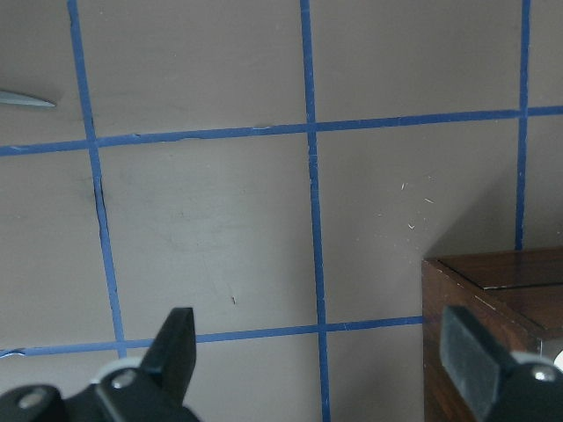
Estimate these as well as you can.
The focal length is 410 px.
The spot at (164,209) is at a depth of 46.0 cm.
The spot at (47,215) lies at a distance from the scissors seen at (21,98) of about 12.7 cm.
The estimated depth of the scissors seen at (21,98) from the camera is 43.1 cm.
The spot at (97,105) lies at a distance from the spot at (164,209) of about 13.0 cm.
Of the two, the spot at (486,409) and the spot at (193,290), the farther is the spot at (193,290).
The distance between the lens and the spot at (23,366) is 48.3 cm.
